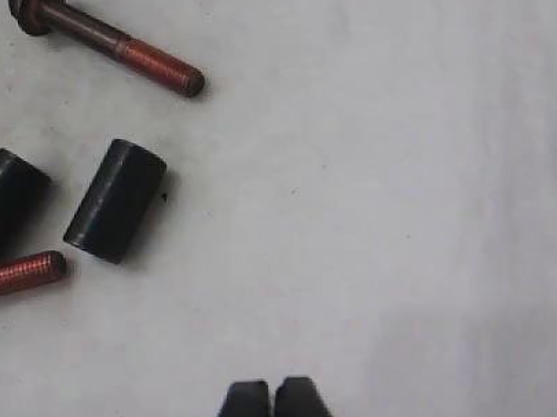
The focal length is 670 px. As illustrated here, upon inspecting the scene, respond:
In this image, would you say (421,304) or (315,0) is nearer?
(421,304)

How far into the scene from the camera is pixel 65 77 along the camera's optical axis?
0.222 metres

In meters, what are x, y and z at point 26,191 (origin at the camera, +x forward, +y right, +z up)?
(0.202, -0.076, 0.005)

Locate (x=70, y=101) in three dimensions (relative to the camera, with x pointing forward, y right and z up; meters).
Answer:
(0.219, -0.067, 0.035)

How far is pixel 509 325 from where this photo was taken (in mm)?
163

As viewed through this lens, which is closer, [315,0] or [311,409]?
[311,409]

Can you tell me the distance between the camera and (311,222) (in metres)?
0.184

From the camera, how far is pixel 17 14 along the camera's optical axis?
22.1 cm

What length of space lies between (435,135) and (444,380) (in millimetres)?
64

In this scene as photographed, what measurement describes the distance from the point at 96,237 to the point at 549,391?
0.120 metres

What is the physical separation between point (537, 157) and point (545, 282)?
3.2 centimetres

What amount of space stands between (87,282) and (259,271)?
5.2 centimetres

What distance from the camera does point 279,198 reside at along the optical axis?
18.9 cm

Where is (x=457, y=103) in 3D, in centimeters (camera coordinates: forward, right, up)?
(18.4, 4.8, 2.8)

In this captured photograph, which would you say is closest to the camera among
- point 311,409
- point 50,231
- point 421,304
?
point 311,409

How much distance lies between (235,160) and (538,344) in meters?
0.094

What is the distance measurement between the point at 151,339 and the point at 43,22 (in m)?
0.113

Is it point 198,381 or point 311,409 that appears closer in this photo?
point 311,409

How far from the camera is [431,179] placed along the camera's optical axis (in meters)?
0.179

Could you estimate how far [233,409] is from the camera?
98 mm

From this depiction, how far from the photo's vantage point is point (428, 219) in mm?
176

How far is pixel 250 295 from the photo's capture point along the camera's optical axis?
0.182 m

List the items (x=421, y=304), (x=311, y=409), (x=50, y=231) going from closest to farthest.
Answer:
(x=311, y=409) → (x=421, y=304) → (x=50, y=231)
